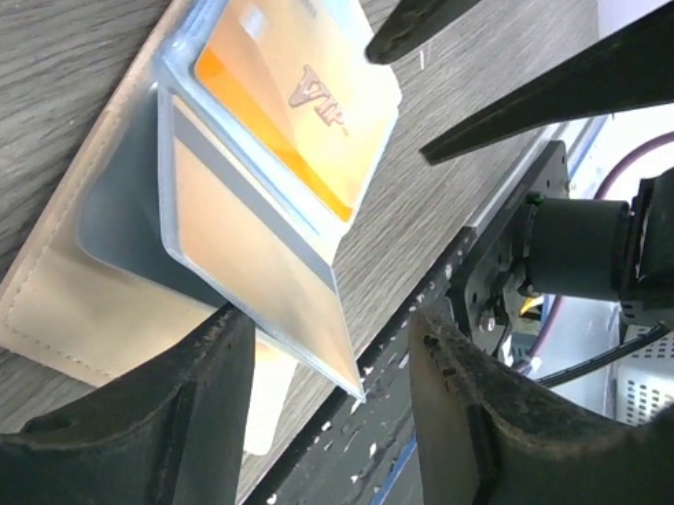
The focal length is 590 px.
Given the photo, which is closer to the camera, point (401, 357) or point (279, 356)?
point (279, 356)

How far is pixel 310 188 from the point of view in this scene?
199 millimetres

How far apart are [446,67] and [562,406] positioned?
0.797ft

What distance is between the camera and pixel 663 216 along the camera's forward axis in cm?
31.8

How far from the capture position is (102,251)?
14.2cm

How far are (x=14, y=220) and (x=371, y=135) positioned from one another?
0.133 meters

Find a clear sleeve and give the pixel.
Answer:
[250, 242]

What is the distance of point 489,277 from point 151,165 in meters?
0.235

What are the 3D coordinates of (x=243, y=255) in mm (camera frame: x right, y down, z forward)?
(-22, 1, 143)

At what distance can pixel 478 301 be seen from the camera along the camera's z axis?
33.1 cm

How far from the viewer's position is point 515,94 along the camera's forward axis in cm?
13.0

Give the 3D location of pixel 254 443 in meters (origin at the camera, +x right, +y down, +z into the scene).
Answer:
(-0.027, 0.062, 0.194)

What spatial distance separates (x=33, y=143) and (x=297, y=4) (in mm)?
92

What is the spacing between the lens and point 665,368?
2.237 ft

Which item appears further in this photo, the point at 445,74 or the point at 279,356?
the point at 445,74

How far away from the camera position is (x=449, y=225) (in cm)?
31.3

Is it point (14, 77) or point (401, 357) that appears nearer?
point (14, 77)

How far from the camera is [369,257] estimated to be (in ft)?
0.822
